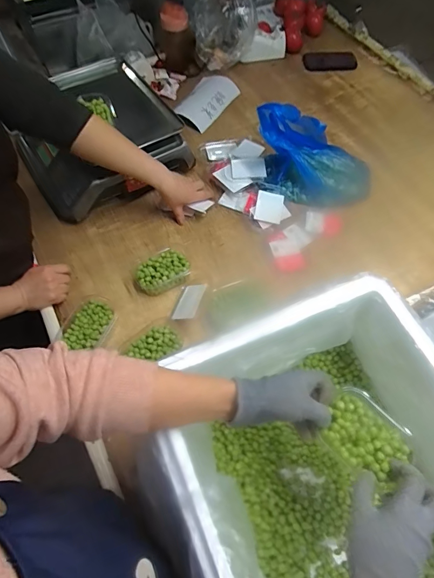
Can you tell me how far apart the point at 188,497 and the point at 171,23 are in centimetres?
112.9

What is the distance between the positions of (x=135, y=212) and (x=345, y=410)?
2.082 feet

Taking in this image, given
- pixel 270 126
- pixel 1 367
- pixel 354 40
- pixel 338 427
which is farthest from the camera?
pixel 354 40

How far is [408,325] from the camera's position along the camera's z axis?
1.529 feet

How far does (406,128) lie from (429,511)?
1006 mm

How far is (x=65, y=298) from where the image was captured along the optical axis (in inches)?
29.57

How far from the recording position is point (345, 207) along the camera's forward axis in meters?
0.890

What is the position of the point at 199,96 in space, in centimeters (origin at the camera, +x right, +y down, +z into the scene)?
(-4.6, -52.6, 104.7)

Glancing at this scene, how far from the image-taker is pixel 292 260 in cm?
81.5

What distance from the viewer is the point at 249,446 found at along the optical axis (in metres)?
0.588

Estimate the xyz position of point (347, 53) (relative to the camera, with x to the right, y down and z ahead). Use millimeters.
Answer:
(413, -744, 1211)

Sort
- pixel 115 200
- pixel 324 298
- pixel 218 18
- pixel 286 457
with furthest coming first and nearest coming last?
1. pixel 218 18
2. pixel 115 200
3. pixel 286 457
4. pixel 324 298

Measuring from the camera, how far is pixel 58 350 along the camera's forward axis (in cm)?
36.9

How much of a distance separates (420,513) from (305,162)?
2.327 ft

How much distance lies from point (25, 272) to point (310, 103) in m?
0.891

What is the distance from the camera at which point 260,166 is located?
914 mm

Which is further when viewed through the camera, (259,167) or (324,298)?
(259,167)

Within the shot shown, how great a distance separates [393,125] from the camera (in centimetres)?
106.5

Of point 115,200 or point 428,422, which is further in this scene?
point 115,200

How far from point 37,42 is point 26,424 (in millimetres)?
1323

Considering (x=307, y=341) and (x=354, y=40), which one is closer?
(x=307, y=341)

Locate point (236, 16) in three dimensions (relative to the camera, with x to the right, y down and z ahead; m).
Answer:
(0.054, -0.756, 1.072)

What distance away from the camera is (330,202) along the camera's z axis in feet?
2.937
